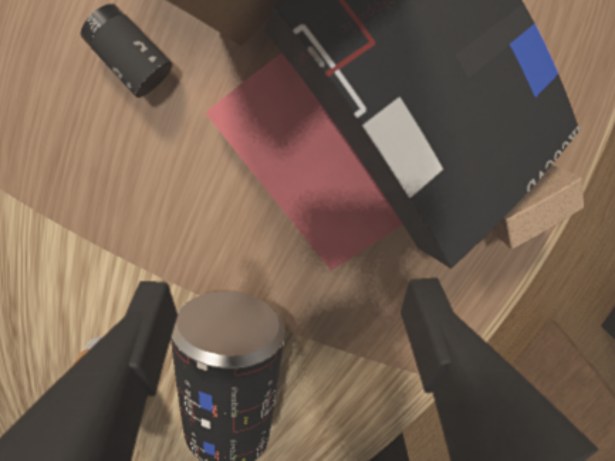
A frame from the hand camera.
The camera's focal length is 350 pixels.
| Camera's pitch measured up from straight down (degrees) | 24 |
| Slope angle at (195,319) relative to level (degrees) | 90 |
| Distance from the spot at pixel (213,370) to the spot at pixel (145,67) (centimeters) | 15 |
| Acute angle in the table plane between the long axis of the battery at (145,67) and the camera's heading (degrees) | 38 |
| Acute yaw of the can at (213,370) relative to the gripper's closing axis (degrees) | 83 |
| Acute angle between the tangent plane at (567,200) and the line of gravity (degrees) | 90 |
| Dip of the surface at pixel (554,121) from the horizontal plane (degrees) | 14 |
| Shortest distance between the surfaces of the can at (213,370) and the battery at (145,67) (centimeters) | 12 |
